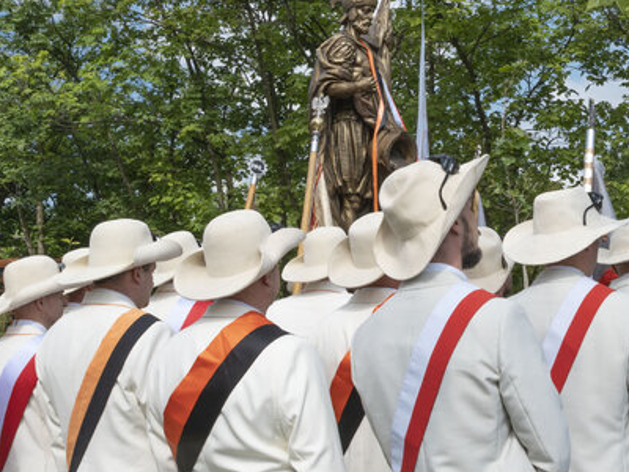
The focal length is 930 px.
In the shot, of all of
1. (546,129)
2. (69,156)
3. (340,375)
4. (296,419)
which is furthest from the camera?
(69,156)

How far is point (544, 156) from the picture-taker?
63.5ft

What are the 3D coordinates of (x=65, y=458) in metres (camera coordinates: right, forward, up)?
(-1.05, 3.92, -0.94)

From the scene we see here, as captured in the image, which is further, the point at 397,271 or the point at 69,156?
the point at 69,156

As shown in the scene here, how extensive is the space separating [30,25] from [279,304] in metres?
23.1

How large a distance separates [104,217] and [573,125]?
11914 millimetres

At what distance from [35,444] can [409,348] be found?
99.8 inches

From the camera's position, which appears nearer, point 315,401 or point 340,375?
point 315,401

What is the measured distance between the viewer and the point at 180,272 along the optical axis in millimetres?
3259

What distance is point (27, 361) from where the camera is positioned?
4528 mm

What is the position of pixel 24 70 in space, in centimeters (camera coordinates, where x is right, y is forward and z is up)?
(-677, 2138, 387)

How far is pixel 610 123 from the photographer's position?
2089 centimetres

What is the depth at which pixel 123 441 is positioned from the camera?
362cm

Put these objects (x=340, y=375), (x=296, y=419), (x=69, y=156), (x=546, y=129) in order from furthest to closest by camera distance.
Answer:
1. (x=69, y=156)
2. (x=546, y=129)
3. (x=340, y=375)
4. (x=296, y=419)

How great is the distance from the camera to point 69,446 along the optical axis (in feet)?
12.2

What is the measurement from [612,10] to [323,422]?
1897 cm

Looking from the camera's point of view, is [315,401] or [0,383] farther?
[0,383]

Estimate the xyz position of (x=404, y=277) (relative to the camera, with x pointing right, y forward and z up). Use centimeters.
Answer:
(27, 287, -13)

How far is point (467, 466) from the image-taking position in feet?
8.94

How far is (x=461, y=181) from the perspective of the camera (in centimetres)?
284

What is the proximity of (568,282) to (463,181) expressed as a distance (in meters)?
1.17

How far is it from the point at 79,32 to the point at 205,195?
6.56m

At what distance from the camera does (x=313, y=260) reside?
4895 mm
